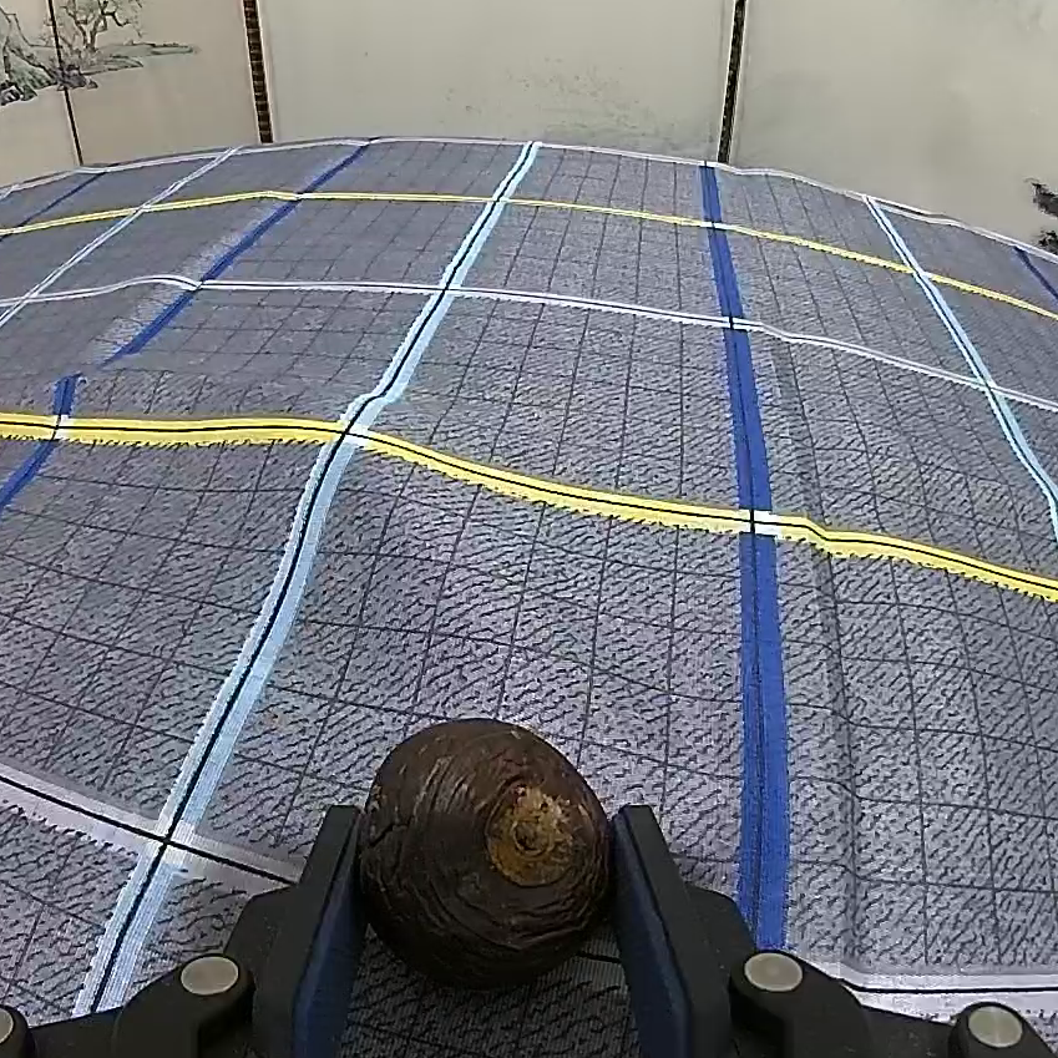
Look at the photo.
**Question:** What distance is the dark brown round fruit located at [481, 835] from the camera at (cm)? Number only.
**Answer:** 9.8

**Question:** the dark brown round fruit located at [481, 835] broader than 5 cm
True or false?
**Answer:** false

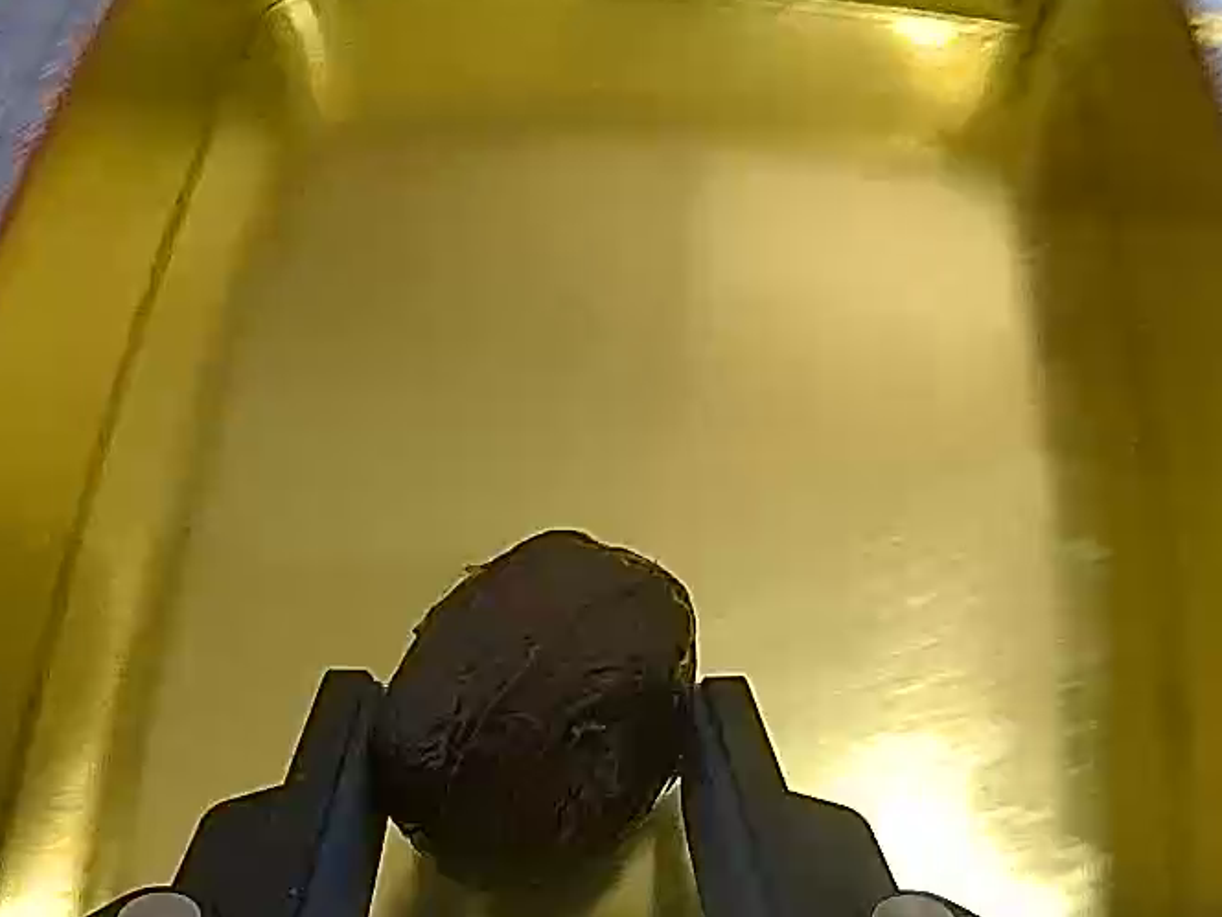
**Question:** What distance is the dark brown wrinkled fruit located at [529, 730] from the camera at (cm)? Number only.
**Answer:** 9.8

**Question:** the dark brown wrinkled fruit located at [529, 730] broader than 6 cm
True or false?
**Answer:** false

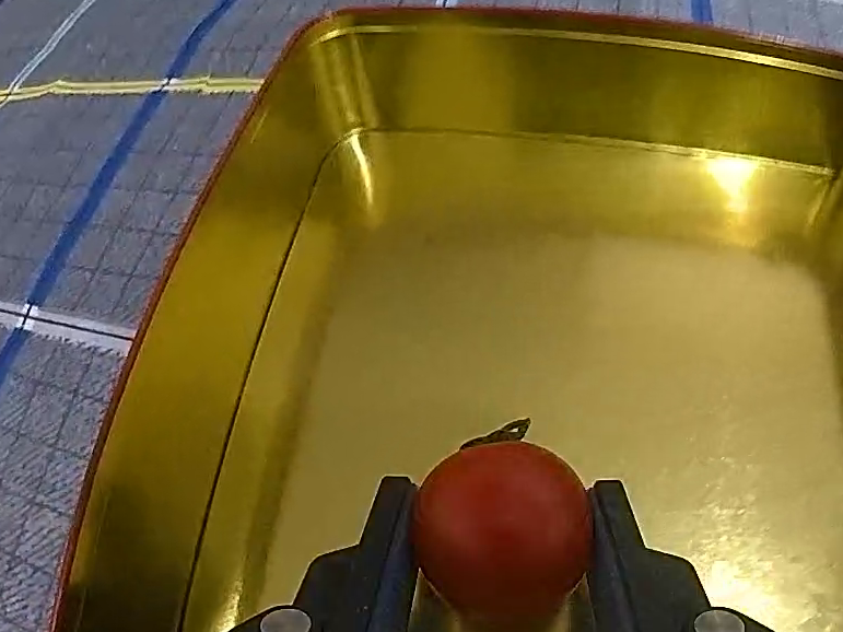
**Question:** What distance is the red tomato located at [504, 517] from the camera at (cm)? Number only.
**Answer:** 10.2

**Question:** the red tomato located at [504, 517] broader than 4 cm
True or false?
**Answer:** false

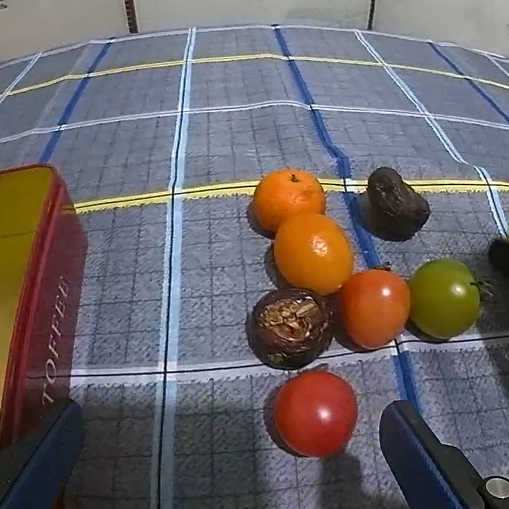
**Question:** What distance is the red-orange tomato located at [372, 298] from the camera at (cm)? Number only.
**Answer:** 15.3

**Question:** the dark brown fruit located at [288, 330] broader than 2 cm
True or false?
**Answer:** true

